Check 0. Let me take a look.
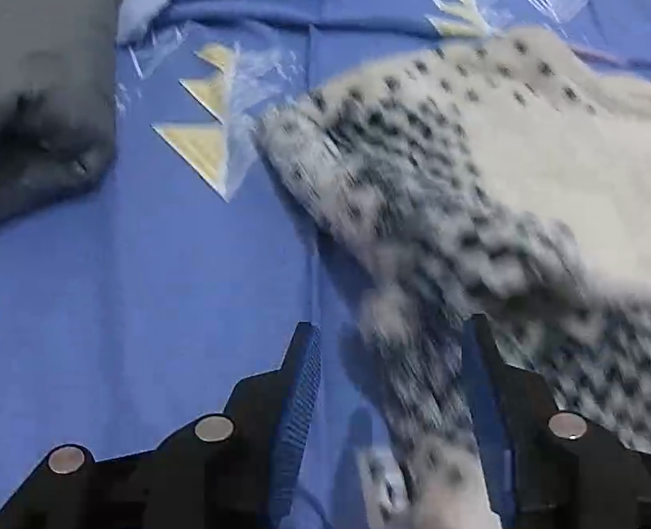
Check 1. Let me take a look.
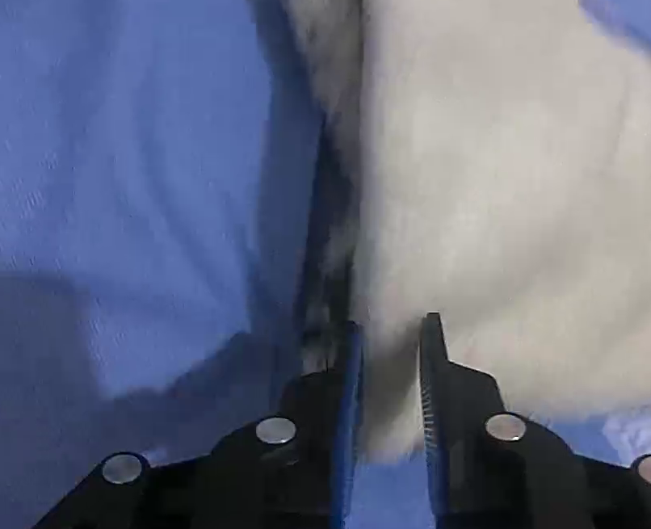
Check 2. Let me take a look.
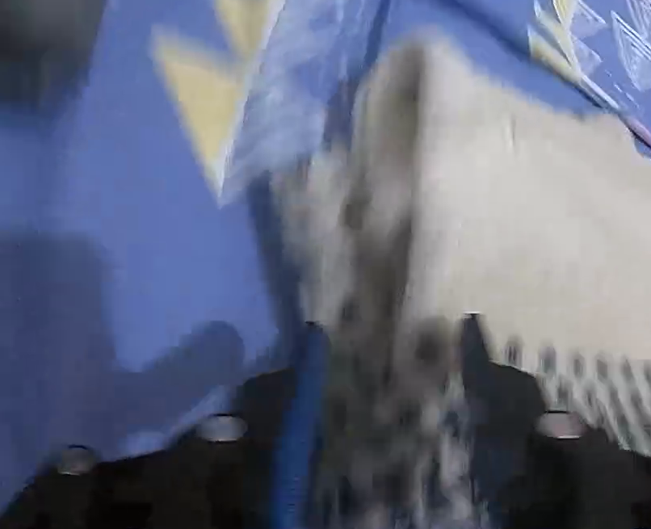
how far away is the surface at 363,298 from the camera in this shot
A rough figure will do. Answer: 159 mm
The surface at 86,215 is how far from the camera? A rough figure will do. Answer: 165 mm
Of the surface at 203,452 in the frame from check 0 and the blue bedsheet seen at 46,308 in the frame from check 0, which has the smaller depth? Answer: The surface at 203,452 in the frame from check 0
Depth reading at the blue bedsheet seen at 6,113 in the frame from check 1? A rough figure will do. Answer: 159 mm
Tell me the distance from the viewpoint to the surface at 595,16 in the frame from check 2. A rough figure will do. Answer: 311 mm
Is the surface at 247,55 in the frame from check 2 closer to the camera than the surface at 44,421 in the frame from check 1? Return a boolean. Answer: False
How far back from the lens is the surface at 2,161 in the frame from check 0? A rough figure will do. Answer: 227 mm
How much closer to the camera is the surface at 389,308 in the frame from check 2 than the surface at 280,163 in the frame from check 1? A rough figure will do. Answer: 39 mm
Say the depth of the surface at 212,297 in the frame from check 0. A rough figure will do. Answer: 234 mm
